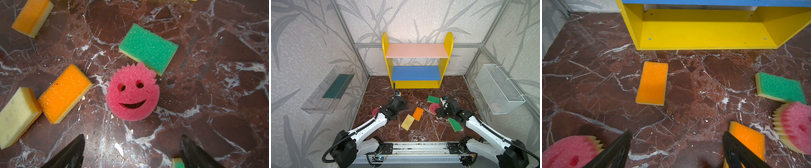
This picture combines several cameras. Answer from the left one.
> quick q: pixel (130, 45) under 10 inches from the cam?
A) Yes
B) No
A
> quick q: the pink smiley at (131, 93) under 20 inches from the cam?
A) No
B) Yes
B
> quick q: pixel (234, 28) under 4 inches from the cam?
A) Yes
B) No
B
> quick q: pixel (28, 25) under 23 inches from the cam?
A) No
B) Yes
B
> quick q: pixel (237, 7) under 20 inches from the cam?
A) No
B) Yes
B
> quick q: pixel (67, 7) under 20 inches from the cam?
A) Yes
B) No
A
